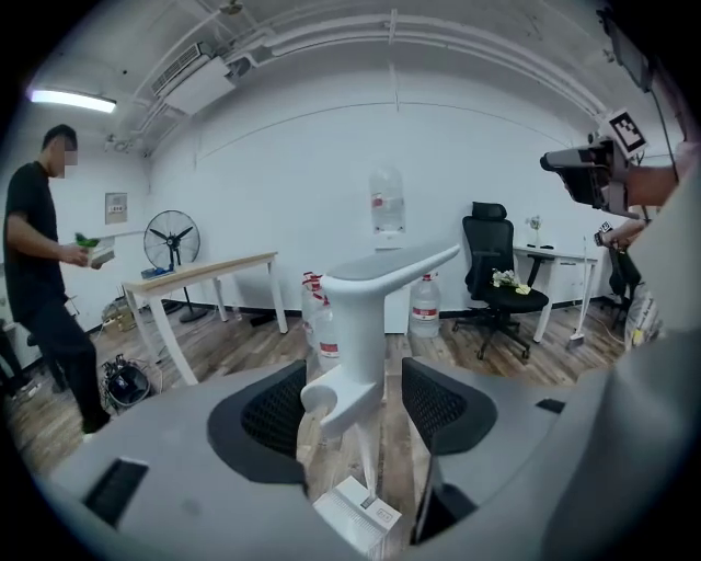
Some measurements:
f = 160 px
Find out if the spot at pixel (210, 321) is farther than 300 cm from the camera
No

